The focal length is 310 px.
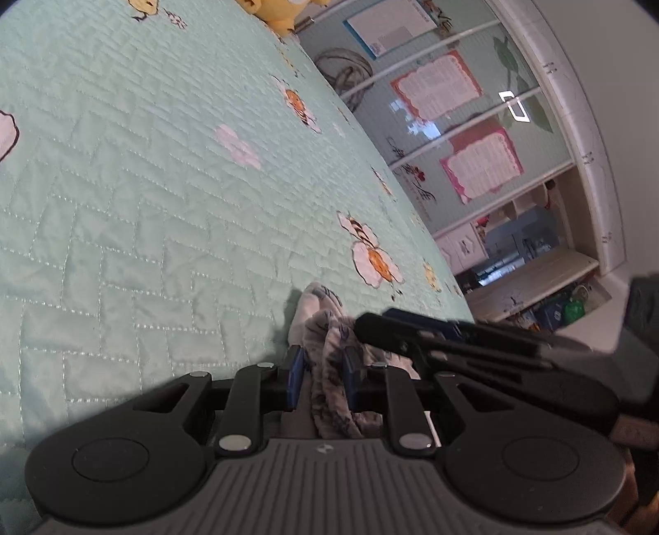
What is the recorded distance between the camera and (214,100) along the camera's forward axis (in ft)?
0.78

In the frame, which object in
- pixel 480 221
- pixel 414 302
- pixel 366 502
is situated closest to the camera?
pixel 366 502

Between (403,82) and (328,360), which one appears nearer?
(328,360)

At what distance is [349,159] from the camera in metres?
0.64

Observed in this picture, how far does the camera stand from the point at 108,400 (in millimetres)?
78

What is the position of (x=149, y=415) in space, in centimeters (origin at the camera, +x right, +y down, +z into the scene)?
(-4.4, 3.5, 6.2)

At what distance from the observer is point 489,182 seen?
212.7 cm

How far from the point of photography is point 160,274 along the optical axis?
0.12m

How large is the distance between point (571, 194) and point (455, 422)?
10.583ft

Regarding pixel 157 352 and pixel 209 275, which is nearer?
pixel 157 352

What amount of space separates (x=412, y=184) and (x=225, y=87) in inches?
87.76

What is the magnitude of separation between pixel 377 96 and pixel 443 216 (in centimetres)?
109.0

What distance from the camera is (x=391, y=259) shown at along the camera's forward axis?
52.2 centimetres

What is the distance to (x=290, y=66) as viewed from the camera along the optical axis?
2.184 feet

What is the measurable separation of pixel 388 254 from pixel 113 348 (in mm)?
470

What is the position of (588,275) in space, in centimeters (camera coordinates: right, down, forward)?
(266.3, -2.5, 224.7)

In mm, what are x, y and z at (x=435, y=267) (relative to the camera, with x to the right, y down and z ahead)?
(383, -39, 1024)

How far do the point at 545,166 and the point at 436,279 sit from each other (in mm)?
1969

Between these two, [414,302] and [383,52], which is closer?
[414,302]

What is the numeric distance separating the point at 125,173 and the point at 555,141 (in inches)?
110.94

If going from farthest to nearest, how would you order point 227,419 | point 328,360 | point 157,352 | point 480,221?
point 480,221 → point 328,360 → point 157,352 → point 227,419

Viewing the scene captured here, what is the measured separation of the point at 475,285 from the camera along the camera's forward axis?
3.31 meters

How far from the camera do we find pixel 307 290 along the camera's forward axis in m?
0.21
